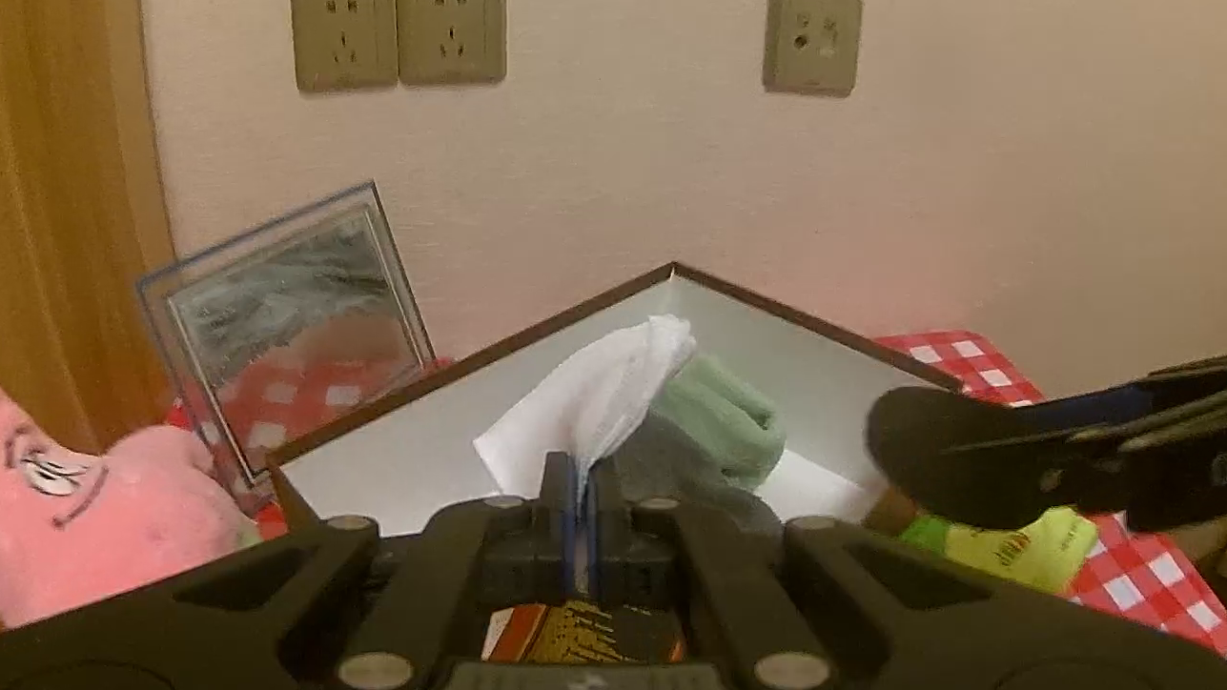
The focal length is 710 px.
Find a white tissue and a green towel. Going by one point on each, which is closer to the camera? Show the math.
White tissue: at (596, 396), depth ≈ 15.6 cm
Green towel: at (707, 400), depth ≈ 46.2 cm
Depths: 15.6 < 46.2
Closer to the camera: white tissue
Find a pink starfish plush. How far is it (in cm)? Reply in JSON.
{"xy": [56, 529], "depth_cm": 24.4}
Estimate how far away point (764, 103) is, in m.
0.574
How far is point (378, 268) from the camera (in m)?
0.548
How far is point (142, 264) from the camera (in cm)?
50.6
